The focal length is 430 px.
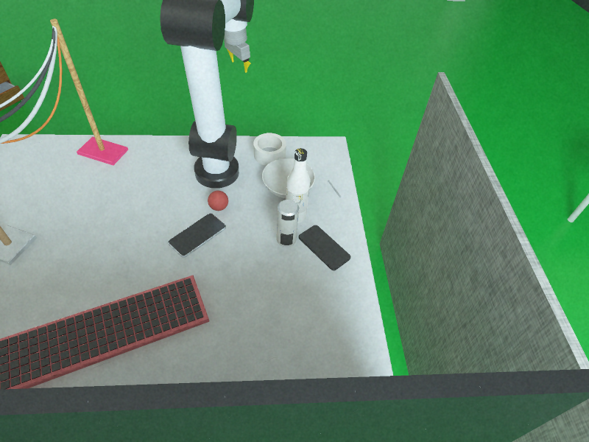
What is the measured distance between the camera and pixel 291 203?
3.481 ft

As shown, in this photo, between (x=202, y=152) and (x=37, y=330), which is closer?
(x=37, y=330)

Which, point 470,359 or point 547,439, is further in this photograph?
point 470,359

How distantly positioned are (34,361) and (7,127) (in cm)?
191.0

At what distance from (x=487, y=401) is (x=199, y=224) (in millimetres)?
907

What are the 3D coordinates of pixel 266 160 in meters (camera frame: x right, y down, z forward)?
(-0.087, -0.186, 1.319)

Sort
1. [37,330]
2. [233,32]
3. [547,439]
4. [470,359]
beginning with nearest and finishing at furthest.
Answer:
[547,439]
[37,330]
[470,359]
[233,32]

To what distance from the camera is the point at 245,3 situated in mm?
1147

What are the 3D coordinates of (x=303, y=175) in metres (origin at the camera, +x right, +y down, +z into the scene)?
(0.023, -0.113, 1.076)

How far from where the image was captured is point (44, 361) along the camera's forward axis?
899 millimetres

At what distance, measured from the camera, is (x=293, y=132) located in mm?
2417

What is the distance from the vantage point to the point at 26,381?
2.866 feet

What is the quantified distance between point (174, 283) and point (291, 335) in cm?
30.5

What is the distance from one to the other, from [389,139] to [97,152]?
5.277ft

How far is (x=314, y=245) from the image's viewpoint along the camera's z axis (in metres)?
1.139

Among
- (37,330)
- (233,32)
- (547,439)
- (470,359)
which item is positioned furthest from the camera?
(233,32)

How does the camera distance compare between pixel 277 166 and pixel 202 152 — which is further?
pixel 277 166

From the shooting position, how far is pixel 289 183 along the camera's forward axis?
109.5 cm

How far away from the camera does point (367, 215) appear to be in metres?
2.054

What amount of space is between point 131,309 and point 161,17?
24.86 inches

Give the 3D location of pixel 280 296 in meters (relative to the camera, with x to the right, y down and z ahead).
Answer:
(-0.035, 0.183, 1.046)

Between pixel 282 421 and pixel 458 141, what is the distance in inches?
38.42

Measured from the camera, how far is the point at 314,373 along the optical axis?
931mm
